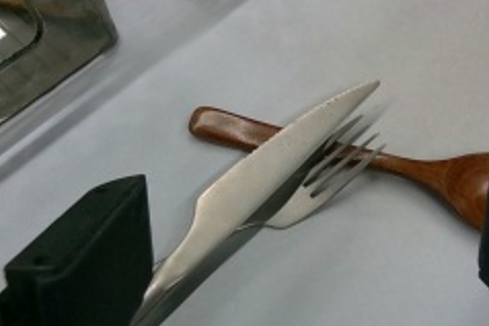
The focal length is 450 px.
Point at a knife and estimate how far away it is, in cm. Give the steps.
Pixel: (241, 193)
Endpoints: (206, 189), (241, 224)
Apparent size = sqrt((241 - 206)**2 + (224 - 189)**2) = 49 px
Actual size ~ 2.0 cm
Depth = focal length * actual size / apparent size = 450 * 2.0 / 49 = 18.4 cm
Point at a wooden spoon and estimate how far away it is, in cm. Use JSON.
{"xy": [455, 177], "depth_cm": 19.5}
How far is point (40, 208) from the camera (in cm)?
19.5
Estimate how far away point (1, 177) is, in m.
0.200
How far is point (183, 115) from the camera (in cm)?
21.7
